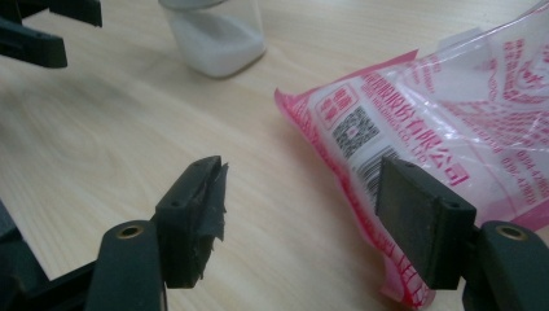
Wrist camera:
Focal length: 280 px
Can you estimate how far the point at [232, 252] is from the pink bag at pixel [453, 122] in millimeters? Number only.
126
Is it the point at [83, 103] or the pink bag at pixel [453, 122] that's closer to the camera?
pink bag at pixel [453, 122]
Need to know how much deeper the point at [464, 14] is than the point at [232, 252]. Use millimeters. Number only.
123
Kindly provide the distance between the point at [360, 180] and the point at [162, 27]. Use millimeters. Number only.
348
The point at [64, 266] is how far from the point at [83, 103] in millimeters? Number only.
173
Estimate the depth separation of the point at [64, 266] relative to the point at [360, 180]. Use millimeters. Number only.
35
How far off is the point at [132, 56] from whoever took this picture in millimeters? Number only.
326
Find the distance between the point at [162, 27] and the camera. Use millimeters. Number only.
365
